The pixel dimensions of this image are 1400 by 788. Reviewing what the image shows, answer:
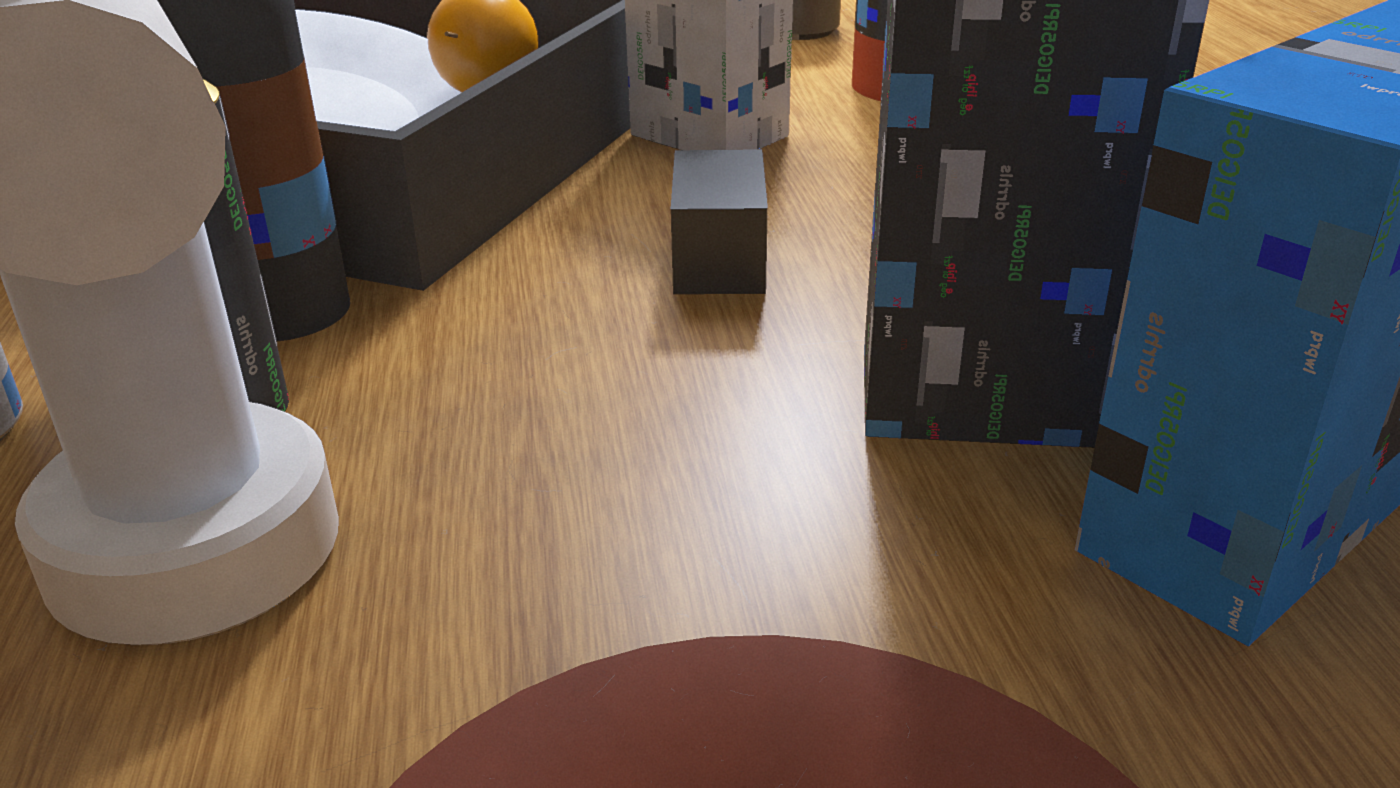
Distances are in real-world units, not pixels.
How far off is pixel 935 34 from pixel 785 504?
0.544 ft

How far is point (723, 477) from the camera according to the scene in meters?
0.441

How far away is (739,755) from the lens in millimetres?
321

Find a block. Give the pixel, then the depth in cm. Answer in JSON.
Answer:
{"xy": [719, 222], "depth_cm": 54.6}

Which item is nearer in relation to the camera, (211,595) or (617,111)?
(211,595)

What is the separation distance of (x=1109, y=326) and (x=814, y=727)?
190mm

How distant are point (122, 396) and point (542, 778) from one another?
0.161m

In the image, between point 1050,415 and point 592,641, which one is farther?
point 1050,415

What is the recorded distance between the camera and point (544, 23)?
2.636 feet

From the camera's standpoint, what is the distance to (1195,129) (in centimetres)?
31.6

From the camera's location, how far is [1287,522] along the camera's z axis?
337 mm

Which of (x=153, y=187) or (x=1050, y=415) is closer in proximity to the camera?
(x=153, y=187)

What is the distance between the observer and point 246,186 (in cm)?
49.4

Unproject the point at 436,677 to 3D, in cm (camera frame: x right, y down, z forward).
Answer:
(-7.8, 8.4, 35.7)

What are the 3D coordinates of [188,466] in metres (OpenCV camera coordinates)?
(-0.154, 0.022, 0.361)

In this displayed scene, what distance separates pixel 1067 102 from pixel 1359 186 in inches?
4.45

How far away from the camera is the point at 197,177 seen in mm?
312

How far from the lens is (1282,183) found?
0.304 metres
